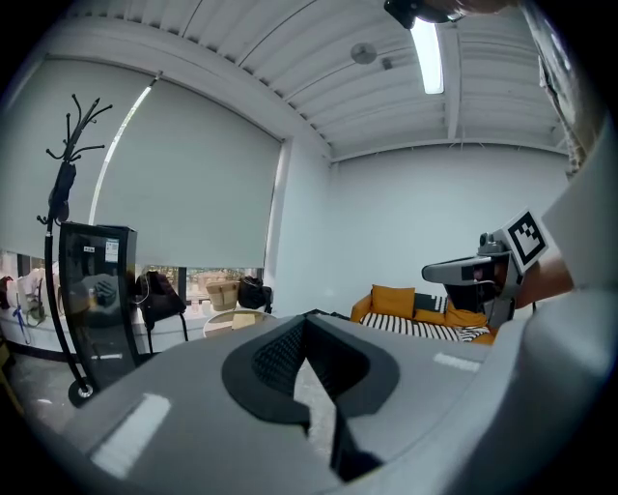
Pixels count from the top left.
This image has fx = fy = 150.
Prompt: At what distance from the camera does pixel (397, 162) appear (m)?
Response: Approximately 1.906 m

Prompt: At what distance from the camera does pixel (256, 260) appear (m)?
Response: Approximately 1.710 m

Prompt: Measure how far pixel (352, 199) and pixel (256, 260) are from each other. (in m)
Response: Approximately 1.774 m

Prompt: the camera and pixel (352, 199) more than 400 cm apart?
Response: No

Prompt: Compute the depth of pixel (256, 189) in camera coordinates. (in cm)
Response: Approximately 164.8 cm

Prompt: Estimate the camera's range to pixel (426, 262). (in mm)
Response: Approximately 1607 mm

